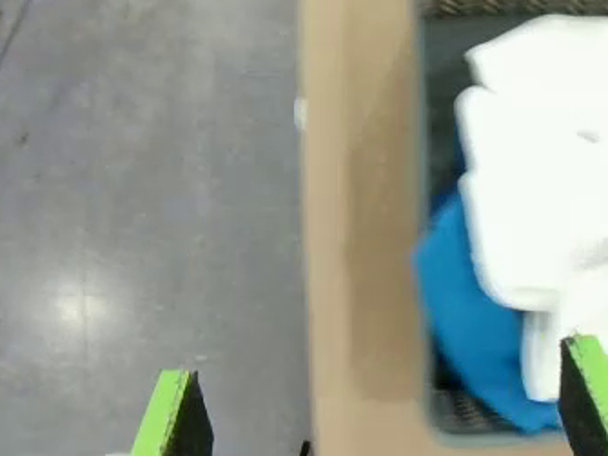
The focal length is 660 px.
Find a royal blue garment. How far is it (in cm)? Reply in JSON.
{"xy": [474, 329], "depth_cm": 33.6}
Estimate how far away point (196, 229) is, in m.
1.341
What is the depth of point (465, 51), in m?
0.494
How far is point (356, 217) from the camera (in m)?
0.476
